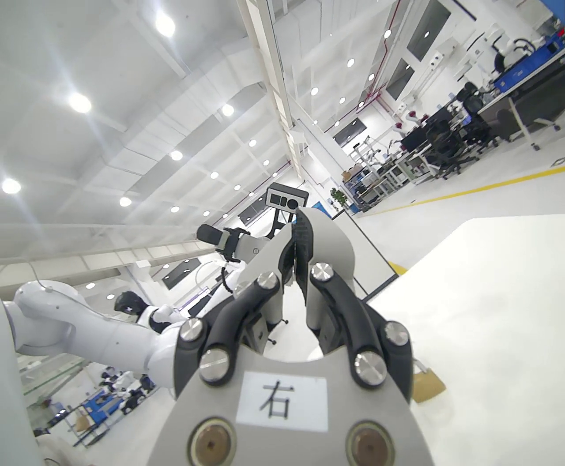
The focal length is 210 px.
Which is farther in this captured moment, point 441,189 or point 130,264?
point 130,264

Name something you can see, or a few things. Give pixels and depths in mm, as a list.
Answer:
- padlock [427,384]: 251 mm

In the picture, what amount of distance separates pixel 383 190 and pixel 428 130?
2.17 m

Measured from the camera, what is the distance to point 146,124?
2.95 m

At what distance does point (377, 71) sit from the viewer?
5658mm

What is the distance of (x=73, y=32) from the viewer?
183.6 centimetres

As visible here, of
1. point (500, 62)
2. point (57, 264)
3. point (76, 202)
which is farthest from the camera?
point (57, 264)

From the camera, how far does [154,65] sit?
2.61 metres

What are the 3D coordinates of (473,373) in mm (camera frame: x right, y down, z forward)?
(234, 188, 237)

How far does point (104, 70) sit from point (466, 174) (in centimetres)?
513.9

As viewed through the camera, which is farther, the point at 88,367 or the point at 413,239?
the point at 88,367

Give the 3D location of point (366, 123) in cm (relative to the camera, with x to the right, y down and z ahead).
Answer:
(245.7, -290.2, 622.3)

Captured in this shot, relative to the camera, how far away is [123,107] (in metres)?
2.74

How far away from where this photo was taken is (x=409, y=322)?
15.82 inches

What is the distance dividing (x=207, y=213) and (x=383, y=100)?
6143 millimetres

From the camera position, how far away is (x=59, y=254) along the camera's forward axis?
12.072 ft

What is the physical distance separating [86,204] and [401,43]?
298.39 inches

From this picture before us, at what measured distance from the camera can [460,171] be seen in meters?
3.57
